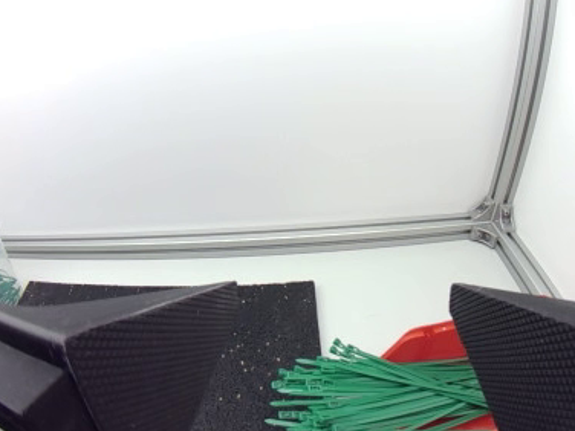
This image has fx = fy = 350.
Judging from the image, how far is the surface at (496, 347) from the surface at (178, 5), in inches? It's about 21.1 in.
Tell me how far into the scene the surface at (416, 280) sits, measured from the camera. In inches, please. Depth: 21.6 in.
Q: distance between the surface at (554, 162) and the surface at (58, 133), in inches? The distance is about 34.2 in.
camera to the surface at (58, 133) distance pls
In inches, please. The surface at (58, 133) sits about 21.2 in away.
